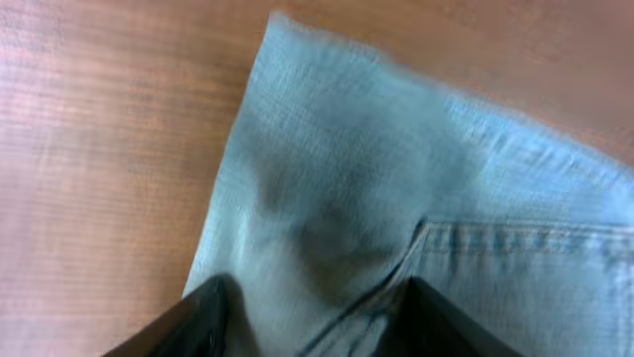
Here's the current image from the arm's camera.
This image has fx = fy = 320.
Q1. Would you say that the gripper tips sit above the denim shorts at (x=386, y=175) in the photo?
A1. No.

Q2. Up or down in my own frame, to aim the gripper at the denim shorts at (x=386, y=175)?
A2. Up.

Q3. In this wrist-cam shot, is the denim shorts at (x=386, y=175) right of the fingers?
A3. Yes.

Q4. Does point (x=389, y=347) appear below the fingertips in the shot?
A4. Yes.

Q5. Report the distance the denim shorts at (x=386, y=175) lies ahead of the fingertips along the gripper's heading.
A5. 27 mm.

